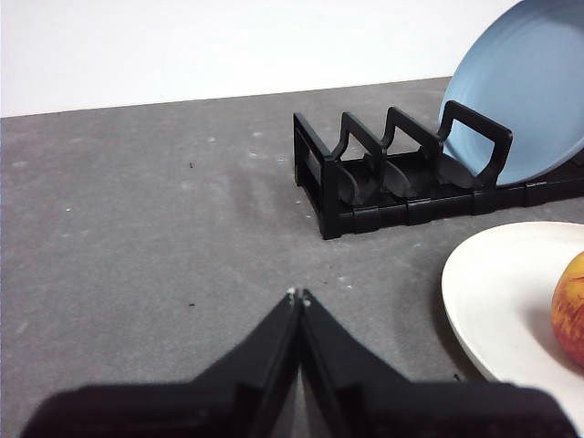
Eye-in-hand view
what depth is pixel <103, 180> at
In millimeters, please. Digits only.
473
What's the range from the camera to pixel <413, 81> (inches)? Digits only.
31.5
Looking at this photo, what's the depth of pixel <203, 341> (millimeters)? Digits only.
272
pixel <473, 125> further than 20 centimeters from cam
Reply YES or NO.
YES
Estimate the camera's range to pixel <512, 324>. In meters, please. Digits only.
0.275
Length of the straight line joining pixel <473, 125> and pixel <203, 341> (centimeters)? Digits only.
32.3
